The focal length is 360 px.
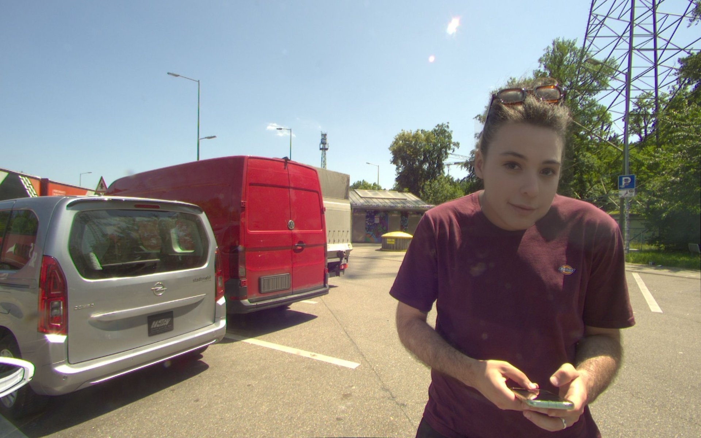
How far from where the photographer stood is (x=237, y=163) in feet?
16.7

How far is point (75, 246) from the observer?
2823 mm

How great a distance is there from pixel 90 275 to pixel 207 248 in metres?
1.12

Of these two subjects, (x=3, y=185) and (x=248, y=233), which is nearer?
(x=248, y=233)

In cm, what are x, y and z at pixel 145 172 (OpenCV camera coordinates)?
(-384, -96, 669)

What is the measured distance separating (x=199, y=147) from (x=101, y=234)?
2640 cm

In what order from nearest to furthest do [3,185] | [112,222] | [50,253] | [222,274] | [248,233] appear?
1. [50,253]
2. [112,222]
3. [222,274]
4. [248,233]
5. [3,185]

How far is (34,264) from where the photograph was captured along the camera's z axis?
2.74m

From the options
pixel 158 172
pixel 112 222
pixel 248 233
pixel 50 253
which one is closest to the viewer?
pixel 50 253

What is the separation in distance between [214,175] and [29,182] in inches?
715

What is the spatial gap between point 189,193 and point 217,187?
0.69 metres

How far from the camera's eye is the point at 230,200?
16.5 feet

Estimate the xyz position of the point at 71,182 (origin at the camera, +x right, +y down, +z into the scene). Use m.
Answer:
(-16.57, -2.44, 21.21)

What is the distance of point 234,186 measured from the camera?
503 centimetres

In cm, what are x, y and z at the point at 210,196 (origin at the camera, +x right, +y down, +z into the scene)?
(-209, -42, 531)

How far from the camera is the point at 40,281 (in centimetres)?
267

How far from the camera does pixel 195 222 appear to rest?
3779mm

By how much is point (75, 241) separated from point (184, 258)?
3.22ft

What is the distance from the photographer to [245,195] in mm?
4955

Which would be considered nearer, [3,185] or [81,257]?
[81,257]

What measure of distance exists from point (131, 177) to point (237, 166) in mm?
3282

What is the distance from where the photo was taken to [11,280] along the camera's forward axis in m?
2.81

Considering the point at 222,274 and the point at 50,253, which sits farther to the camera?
the point at 222,274
